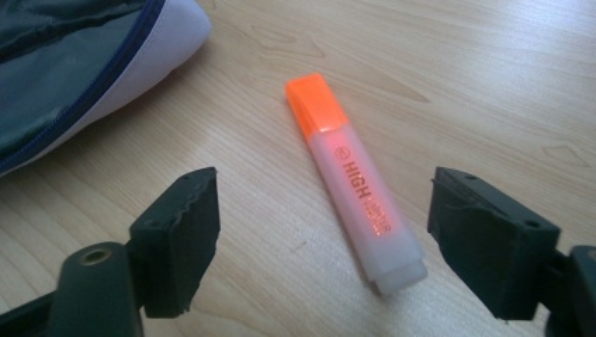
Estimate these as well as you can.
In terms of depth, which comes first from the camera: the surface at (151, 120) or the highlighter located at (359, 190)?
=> The highlighter located at (359, 190) is the nearer one.
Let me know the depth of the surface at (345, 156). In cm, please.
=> That's 14.7 centimetres.
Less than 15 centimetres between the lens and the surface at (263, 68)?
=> No
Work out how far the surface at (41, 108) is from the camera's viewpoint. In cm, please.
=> The camera is 17.3 centimetres from the surface at (41, 108).
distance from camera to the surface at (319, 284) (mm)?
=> Maybe 133 millimetres.
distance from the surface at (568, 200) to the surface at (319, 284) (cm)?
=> Around 12.7 centimetres, point to point.
